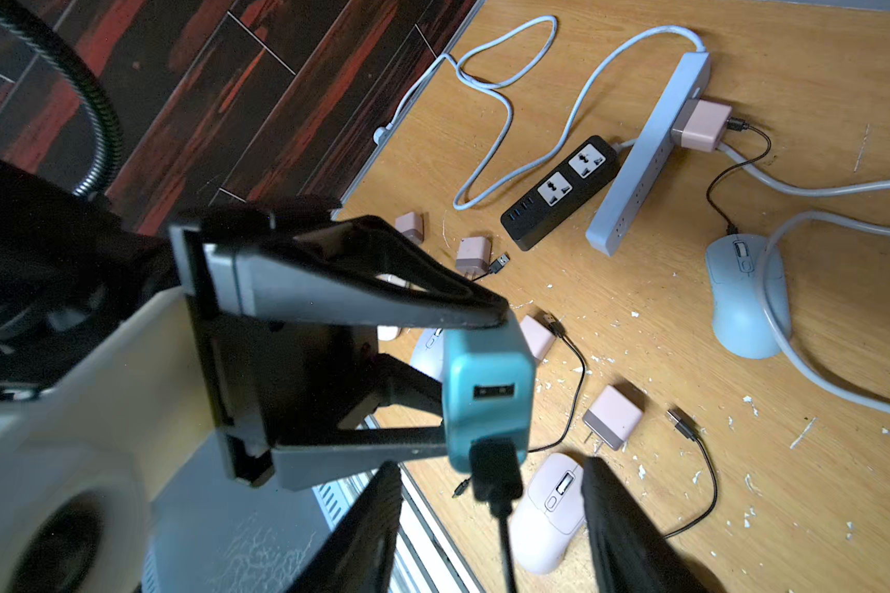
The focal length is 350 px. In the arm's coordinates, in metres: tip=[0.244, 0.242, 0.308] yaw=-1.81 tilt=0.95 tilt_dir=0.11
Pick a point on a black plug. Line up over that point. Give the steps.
Black plug: at (495, 472)
Where the gripper would land: (501, 480)
Offset right in the picture ≈ -0.002 m
Offset up in the picture ≈ 0.001 m
Picture right, in the arm's axes = (cos(yaw), sin(yaw)) = (cos(-1.81), sin(-1.81)) = (-0.237, -0.972)
Picture up, in the arm's axes = (-sin(yaw), cos(yaw)) = (0.972, -0.237)
Move = offset right × picture right + offset up × picture up = -0.002 × (-0.237, -0.972) + 0.001 × (0.972, -0.237) = (0.001, 0.002) m
Target = tip + move = (0.244, 0.242) + (0.001, 0.002) = (0.245, 0.244) m
Distance to move = √(0.001² + 0.002²) = 0.002 m
Lined up already (within 0.02 m)? 0.002 < 0.02, so yes
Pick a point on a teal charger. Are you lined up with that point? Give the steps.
Teal charger: at (487, 386)
Where the gripper would land: (501, 480)
Offset right in the picture ≈ -0.002 m
Offset up in the picture ≈ 0.022 m
Picture right, in the arm's axes = (cos(yaw), sin(yaw)) = (cos(-1.81), sin(-1.81)) = (-0.237, -0.972)
Picture up, in the arm's axes = (-sin(yaw), cos(yaw)) = (0.972, -0.237)
Move = offset right × picture right + offset up × picture up = -0.002 × (-0.237, -0.972) + 0.022 × (0.972, -0.237) = (0.022, -0.003) m
Target = tip + move = (0.244, 0.242) + (0.022, -0.003) = (0.266, 0.239) m
Distance to move = √(0.022² + (-0.003)²) = 0.022 m
Lined up (within 0.02 m)? 0.022 ≥ 0.02, so no
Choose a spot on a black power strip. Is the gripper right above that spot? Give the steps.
Black power strip: at (560, 193)
Where the gripper would land: (501, 480)
Offset right in the picture ≈ -0.029 m, ignoring height (the point only appears right of the landing spot because of the viewpoint)
Offset up in the picture ≈ 0.272 m
Picture right, in the arm's axes = (cos(yaw), sin(yaw)) = (cos(-1.81), sin(-1.81)) = (-0.237, -0.972)
Picture up, in the arm's axes = (-sin(yaw), cos(yaw)) = (0.972, -0.237)
Move = offset right × picture right + offset up × picture up = -0.029 × (-0.237, -0.972) + 0.272 × (0.972, -0.237) = (0.271, -0.036) m
Target = tip + move = (0.244, 0.242) + (0.271, -0.036) = (0.515, 0.206) m
Distance to move = √(0.271² + (-0.036)²) = 0.273 m
Lined up (within 0.02 m)? 0.273 ≥ 0.02, so no
